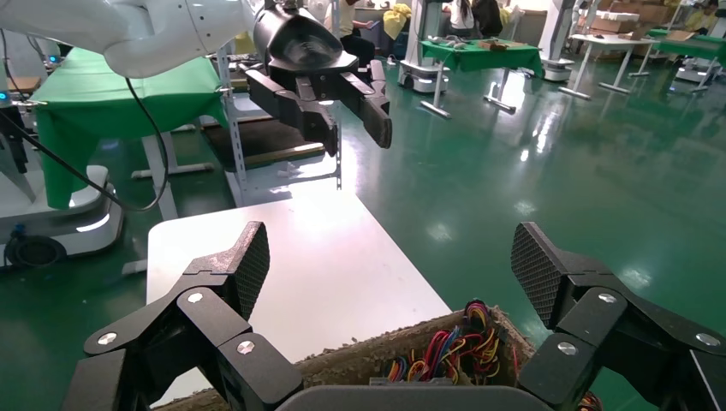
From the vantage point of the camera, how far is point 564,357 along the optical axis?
0.246 ft

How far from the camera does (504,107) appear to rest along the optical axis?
12.183 feet

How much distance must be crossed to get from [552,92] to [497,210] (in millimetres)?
2705

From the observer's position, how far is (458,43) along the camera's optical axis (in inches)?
131.43

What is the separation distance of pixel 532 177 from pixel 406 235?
1.15 meters

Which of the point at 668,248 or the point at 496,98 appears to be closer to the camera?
the point at 668,248

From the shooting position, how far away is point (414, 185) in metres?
2.47

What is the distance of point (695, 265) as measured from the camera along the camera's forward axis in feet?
6.22

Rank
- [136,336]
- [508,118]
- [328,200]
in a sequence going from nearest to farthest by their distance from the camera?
1. [136,336]
2. [328,200]
3. [508,118]

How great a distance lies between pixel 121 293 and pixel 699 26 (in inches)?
255.82

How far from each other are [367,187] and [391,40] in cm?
268.9

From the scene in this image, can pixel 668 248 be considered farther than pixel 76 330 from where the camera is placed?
Yes

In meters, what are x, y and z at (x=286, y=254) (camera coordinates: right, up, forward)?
(-0.162, -0.093, 0.768)

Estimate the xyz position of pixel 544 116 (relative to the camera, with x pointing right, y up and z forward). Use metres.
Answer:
(1.718, 0.900, 3.574)

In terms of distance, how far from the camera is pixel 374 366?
38.9cm

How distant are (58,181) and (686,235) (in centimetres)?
308.4

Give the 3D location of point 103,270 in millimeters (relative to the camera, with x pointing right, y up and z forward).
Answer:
(-1199, -277, 1693)

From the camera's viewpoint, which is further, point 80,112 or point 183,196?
point 183,196

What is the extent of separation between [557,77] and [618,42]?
72.7cm

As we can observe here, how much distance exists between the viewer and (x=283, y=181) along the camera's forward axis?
1.76 metres

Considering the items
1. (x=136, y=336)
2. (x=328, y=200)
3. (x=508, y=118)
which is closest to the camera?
(x=136, y=336)

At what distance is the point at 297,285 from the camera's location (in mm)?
697

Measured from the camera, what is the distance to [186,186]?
7.514 feet
